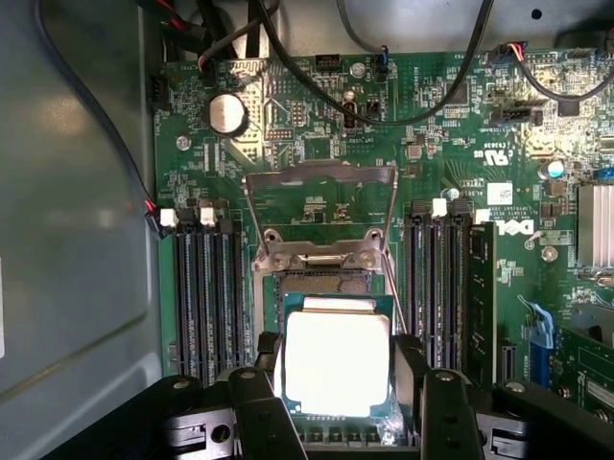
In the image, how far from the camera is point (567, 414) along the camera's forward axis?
0.086 m

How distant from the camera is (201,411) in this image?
9.3cm

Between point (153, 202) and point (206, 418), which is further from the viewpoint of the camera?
point (153, 202)

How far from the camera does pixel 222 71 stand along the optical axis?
0.201 metres

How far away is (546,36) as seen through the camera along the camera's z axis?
0.680 ft

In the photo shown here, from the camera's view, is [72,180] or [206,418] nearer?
[206,418]

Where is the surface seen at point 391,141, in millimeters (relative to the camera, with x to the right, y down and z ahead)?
(45, -49, 200)

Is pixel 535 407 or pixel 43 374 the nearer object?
pixel 535 407

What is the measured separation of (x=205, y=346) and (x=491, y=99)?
7.93 inches

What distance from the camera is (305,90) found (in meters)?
0.200

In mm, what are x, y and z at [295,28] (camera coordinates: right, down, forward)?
(-7, -116, 212)

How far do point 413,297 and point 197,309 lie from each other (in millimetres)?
116

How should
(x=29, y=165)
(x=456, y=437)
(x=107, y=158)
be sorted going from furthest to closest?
1. (x=107, y=158)
2. (x=29, y=165)
3. (x=456, y=437)

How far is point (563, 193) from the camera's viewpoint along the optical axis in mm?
195

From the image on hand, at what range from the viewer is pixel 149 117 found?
0.200 meters

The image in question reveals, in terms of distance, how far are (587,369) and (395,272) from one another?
0.093 m

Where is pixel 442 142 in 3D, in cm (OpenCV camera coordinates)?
(7.2, -4.9, 19.9)

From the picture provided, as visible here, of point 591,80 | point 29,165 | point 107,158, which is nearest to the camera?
point 29,165

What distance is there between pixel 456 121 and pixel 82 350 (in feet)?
0.665

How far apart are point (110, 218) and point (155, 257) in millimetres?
43

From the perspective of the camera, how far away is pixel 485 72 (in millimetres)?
196

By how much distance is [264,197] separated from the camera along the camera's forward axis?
20.4cm

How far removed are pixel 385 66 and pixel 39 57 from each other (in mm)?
143
